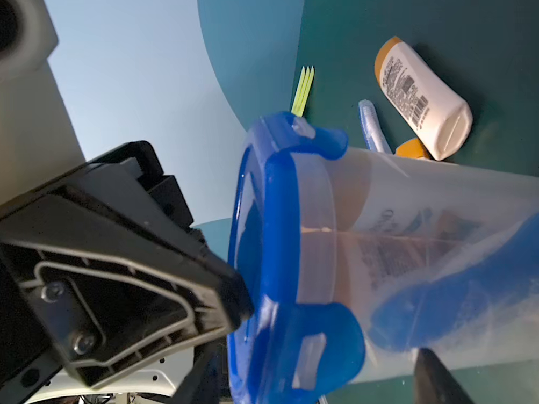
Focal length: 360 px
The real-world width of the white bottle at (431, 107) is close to 3.6 centimeters.
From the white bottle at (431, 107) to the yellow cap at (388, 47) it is 9.3 centimeters.
